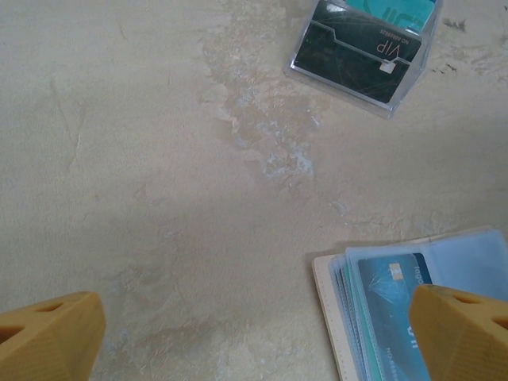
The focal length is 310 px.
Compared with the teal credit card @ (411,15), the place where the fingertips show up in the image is lower.
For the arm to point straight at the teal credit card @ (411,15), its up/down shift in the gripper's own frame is 3.5 in up.
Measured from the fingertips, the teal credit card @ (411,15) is 11.1 in away.
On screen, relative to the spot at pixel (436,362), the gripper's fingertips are higher.
